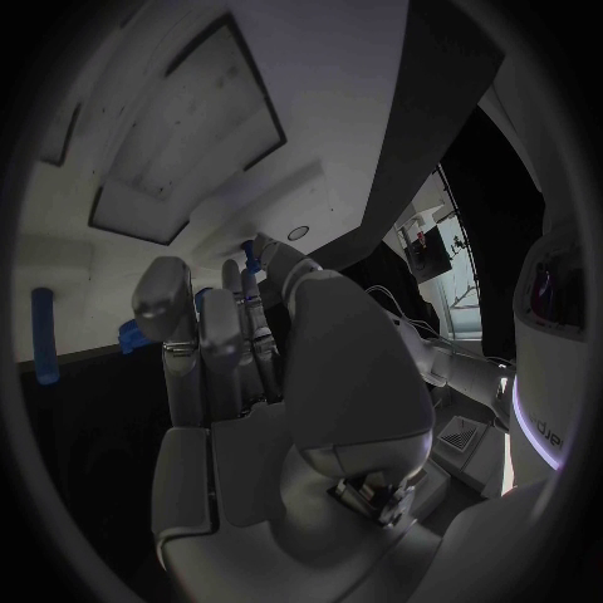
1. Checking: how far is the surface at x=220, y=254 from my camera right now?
5.1 in
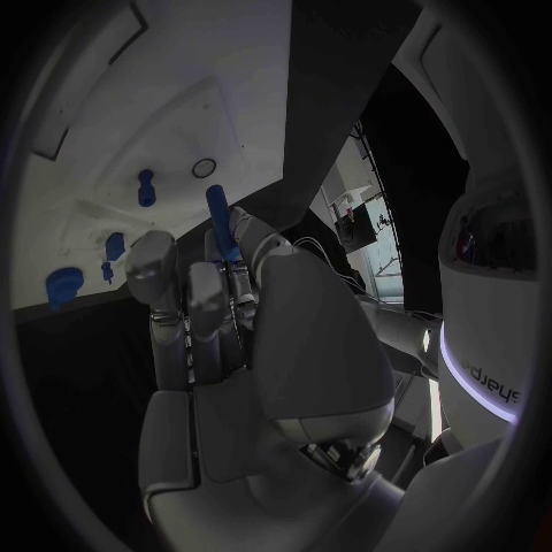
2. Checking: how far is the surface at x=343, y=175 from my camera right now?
50.1 in
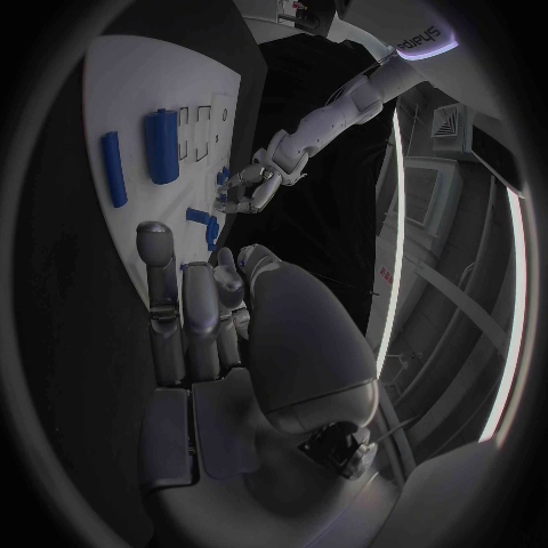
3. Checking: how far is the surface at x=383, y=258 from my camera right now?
100.7 in
